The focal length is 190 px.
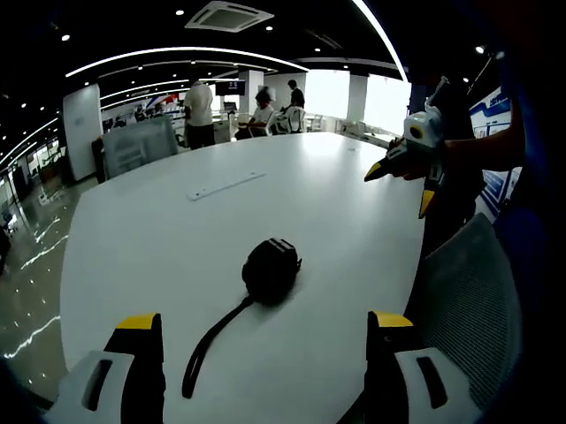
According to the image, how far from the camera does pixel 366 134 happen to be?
2.888 metres

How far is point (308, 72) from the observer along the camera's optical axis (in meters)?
4.865

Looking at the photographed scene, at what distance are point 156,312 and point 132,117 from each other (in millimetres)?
6807

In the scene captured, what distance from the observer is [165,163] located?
80.4cm

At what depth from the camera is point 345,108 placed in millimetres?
4618

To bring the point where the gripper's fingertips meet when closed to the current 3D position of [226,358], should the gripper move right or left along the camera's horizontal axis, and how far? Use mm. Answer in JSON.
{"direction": "left", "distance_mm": 63}

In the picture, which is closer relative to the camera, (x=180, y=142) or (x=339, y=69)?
(x=180, y=142)

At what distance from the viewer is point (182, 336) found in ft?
0.691

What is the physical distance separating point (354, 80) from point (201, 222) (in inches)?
248.83

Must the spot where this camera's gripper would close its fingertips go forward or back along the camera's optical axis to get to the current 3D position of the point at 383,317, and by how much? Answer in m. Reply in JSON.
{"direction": "back", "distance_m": 0.030}

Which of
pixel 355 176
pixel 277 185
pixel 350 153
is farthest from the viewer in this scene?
pixel 350 153

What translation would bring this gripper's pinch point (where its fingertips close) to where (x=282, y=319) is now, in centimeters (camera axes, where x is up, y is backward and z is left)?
(-8.1, -13.3, -1.1)

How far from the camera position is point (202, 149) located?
3.263 ft

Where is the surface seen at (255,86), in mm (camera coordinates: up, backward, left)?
(4737, -5197, 602)

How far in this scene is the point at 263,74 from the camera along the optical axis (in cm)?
521.2

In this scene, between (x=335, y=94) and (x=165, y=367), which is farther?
(x=335, y=94)

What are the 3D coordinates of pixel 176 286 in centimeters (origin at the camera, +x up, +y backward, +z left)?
(-10.8, -27.9, 16.4)

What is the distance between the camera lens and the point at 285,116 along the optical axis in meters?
3.620

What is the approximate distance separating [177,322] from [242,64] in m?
7.110

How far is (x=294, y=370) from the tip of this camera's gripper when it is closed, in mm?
148

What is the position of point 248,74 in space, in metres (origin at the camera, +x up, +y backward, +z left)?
(5.148, -4.955, 0.848)

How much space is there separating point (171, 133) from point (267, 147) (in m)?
0.614

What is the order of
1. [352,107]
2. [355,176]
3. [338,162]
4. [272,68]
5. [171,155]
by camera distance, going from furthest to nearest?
1. [272,68]
2. [352,107]
3. [171,155]
4. [338,162]
5. [355,176]

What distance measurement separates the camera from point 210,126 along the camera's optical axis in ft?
8.922

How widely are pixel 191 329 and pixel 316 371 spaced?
18.2 cm

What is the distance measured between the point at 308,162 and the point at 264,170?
0.788ft

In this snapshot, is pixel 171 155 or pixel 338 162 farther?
pixel 171 155
